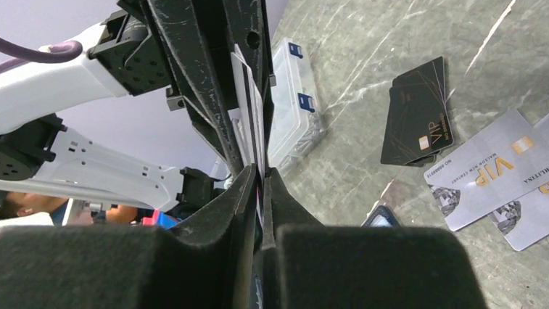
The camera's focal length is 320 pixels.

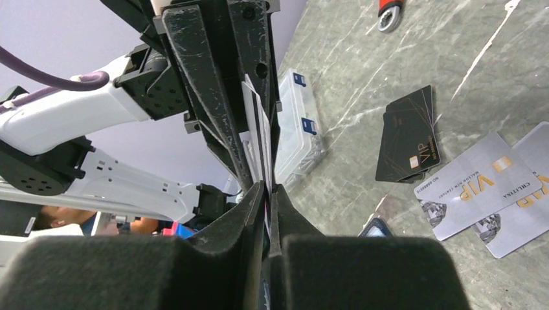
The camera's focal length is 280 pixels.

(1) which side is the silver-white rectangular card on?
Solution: right
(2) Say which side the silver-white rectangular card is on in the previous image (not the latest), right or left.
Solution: right
